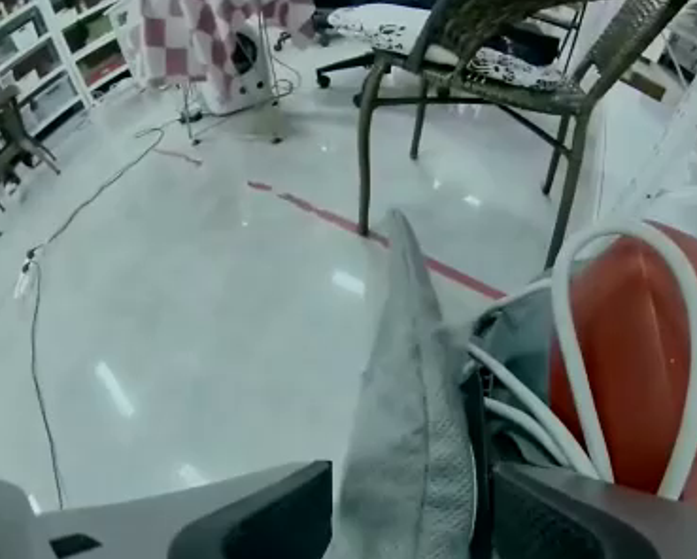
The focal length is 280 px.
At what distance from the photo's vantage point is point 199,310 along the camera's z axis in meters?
0.619

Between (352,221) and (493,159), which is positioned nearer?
(352,221)

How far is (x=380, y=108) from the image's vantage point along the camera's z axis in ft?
3.468

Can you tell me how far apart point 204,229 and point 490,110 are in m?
1.146

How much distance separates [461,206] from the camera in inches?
28.47

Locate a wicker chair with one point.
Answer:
[537, 10]

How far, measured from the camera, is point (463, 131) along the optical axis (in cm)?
94.9

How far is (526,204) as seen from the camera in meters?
0.720

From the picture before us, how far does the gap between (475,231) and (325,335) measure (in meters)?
0.440

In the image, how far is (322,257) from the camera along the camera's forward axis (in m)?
0.661

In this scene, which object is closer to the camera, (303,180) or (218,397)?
(218,397)

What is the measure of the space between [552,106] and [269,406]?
2.266ft

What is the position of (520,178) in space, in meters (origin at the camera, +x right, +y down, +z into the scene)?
(0.519, -0.339, 0.789)

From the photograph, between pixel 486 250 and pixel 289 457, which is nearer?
pixel 289 457

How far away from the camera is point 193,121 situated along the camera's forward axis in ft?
3.791

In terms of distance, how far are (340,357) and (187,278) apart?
0.421m

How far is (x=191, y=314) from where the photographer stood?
0.615 metres

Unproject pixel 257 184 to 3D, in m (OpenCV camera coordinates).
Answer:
(-0.263, -0.274, 0.838)
